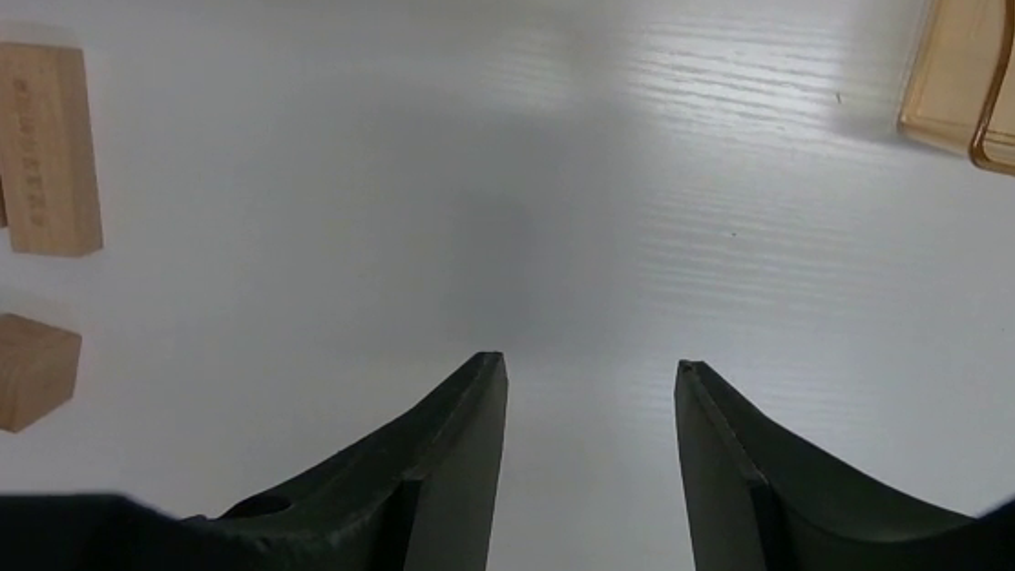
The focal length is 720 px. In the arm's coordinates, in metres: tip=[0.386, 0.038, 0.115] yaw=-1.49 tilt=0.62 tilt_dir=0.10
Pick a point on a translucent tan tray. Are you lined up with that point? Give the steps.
Translucent tan tray: at (1008, 75)
Spot straight below the gripper: (591, 247)
Offset right in the image ≈ 0.151 m
Offset up in the image ≈ 0.064 m
Image right, in the arm's axes = (cos(yaw), sin(yaw)) = (cos(-1.49), sin(-1.49)) = (0.081, -0.997)
Image up, in the arm's axes = (-sin(yaw), cos(yaw)) = (0.997, 0.081)
Move = offset right · image right + offset up · image up = 0.151 · (0.081, -0.997) + 0.064 · (0.997, 0.081) = (0.076, -0.145) m
Goal = tip + move = (0.386, 0.038) + (0.076, -0.145) = (0.462, -0.107) m
Length of the move = √(0.076² + (-0.145)²) = 0.164 m
Lined up (within 0.02 m)? 0.164 ≥ 0.02, so no
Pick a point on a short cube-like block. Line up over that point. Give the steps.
Short cube-like block: at (39, 352)
Spot straight below the gripper: (591, 247)
Offset right in the image ≈ -0.208 m
Offset up in the image ≈ -0.037 m
Image right, in the arm's axes = (cos(yaw), sin(yaw)) = (cos(-1.49), sin(-1.49)) = (0.081, -0.997)
Image up, in the arm's axes = (-sin(yaw), cos(yaw)) = (0.997, 0.081)
Move = offset right · image right + offset up · image up = -0.208 · (0.081, -0.997) + (-0.037) · (0.997, 0.081) = (-0.054, 0.204) m
Goal = tip + move = (0.386, 0.038) + (-0.054, 0.204) = (0.332, 0.242) m
Length of the move = √((-0.054)² + 0.204²) = 0.211 m
Lined up before moving (within 0.02 m)? 0.211 ≥ 0.02, so no
